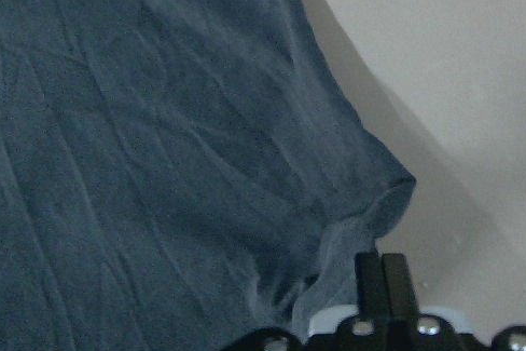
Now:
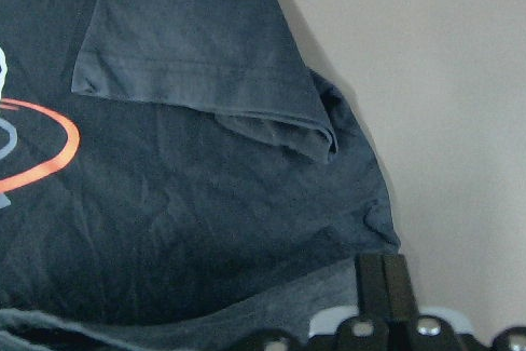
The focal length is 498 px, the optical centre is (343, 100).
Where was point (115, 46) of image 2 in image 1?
out of view
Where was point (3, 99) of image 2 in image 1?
out of view
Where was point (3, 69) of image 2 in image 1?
out of view
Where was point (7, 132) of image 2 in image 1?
out of view
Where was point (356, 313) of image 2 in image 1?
on the gripper
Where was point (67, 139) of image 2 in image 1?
out of view
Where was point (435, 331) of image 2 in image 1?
on the gripper
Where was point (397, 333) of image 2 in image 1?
on the gripper
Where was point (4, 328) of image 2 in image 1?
out of view
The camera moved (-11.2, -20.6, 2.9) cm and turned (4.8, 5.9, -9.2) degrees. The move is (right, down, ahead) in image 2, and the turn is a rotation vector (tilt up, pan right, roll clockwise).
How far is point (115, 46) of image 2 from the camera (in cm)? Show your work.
In image 1: out of view, so can't triangulate
Depth by eye ≈ 31.8 cm
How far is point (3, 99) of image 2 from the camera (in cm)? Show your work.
In image 1: out of view, so can't triangulate
Depth by eye ≈ 32.3 cm
